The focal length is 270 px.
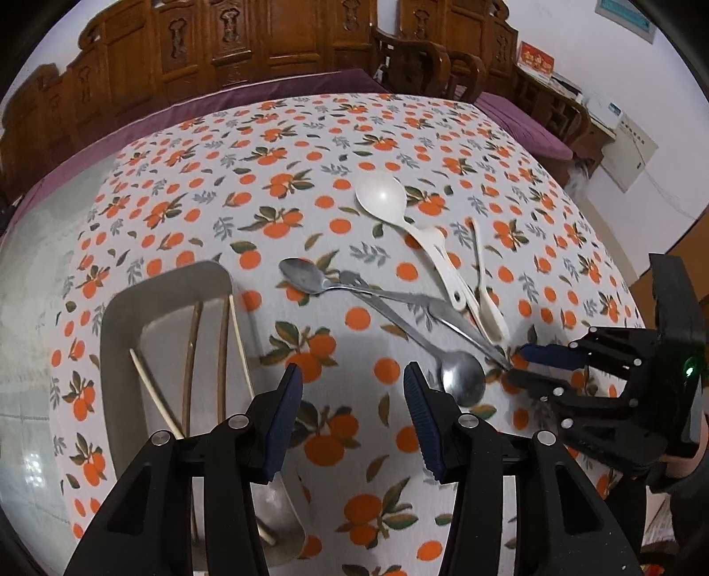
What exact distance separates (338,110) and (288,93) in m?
0.477

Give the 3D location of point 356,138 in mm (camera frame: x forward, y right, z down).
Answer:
(361, 4, -248)

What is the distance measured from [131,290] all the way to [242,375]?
115 millimetres

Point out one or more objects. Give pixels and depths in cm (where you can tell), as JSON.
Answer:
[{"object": "grey tray", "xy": [115, 337]}, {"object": "white ladle", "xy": [381, 193], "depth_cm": 27.7}]

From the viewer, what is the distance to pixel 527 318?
241 mm

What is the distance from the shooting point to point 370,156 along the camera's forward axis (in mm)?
337

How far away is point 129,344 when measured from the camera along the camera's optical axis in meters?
0.174

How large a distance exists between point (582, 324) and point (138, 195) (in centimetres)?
61.9

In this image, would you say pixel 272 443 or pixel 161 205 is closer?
pixel 272 443

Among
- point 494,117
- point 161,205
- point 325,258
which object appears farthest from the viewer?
point 494,117

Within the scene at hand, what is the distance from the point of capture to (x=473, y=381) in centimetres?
20.7

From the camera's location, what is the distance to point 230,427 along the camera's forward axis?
0.240ft

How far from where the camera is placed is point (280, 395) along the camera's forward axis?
97mm

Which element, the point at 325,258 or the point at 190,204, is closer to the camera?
the point at 325,258

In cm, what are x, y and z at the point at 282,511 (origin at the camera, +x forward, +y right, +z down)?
(14.9, -5.2, 15.2)

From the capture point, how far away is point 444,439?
7.5 centimetres

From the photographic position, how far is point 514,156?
1.346ft

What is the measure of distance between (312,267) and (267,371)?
100mm
